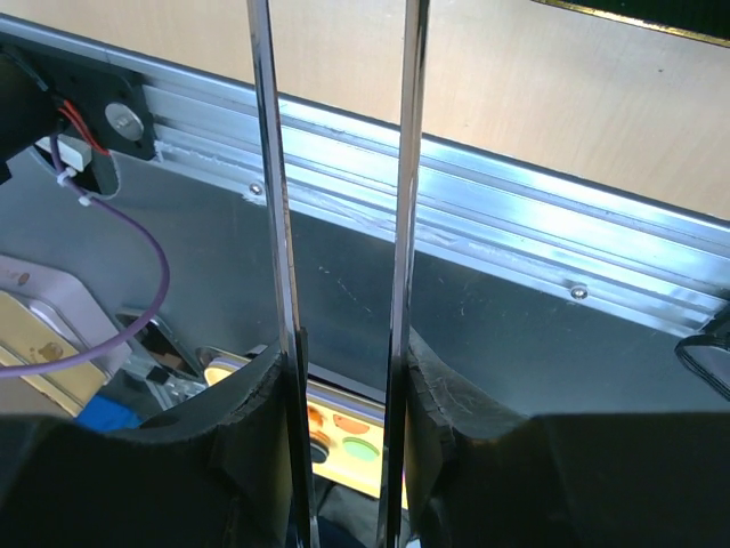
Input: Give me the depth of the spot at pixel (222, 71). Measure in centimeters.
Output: Approximately 27.6 centimeters.
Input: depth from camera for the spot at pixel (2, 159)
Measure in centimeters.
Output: Approximately 29.8 centimeters.
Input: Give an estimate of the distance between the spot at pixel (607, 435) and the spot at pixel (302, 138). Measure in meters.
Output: Approximately 0.285 meters.
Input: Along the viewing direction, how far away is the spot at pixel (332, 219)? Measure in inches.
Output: Approximately 13.2 inches.
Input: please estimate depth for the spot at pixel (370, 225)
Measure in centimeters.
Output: Approximately 32.7 centimeters.
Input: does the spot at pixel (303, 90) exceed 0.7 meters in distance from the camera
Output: No.
